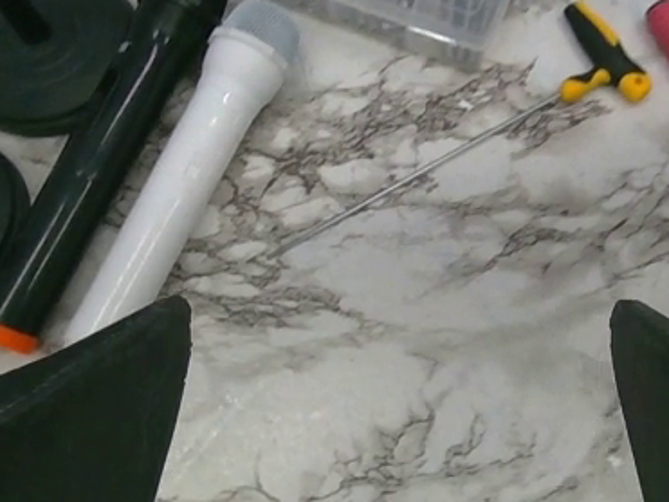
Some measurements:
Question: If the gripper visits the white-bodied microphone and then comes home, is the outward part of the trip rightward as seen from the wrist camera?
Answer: no

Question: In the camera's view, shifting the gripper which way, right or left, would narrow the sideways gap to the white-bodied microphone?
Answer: left

